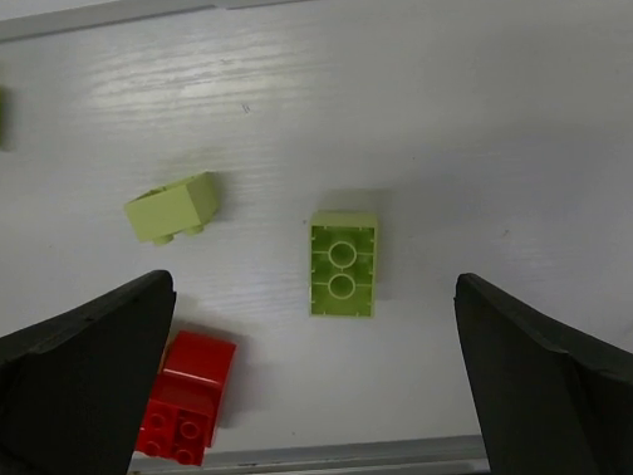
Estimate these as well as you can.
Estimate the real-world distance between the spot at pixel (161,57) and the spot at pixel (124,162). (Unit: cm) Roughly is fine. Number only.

6

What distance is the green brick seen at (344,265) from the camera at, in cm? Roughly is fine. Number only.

23

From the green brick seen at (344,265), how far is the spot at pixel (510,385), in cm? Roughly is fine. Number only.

13

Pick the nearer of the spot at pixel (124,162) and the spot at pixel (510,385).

spot at pixel (510,385)

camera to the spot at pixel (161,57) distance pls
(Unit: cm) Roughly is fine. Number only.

23

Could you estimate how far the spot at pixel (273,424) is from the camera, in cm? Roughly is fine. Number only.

29

